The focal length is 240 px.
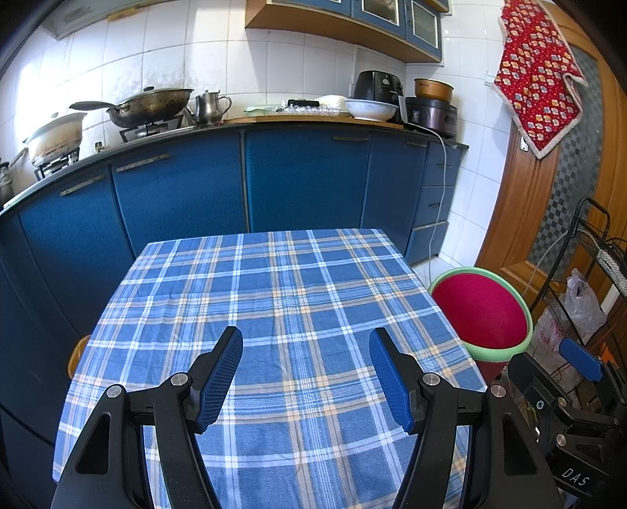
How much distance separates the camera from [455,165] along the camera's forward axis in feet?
3.676

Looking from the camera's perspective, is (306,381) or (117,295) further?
(117,295)

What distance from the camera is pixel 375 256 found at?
18.06 inches

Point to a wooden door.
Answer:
(549, 204)

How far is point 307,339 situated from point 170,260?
0.333 metres

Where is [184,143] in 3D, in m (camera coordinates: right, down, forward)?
(-0.323, -0.325, 0.513)

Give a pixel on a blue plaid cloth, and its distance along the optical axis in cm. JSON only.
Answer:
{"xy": [274, 297], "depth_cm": 36.2}

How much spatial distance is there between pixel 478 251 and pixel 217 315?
149.6 cm

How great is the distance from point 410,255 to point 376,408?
4.065 feet

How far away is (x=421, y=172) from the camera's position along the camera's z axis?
100.9cm

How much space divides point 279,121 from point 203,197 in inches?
12.21

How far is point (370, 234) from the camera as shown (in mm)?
538

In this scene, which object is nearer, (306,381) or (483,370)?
(306,381)

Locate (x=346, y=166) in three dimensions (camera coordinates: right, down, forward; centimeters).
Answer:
(13.6, -35.9, 79.8)

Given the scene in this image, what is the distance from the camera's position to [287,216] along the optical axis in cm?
79.3

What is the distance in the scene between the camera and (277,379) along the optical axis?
0.819 ft

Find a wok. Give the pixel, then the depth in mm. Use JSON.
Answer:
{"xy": [148, 103], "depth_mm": 492}

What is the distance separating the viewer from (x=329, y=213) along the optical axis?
34.63 inches

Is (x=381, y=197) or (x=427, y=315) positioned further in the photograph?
(x=381, y=197)

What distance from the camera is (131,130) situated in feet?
1.882
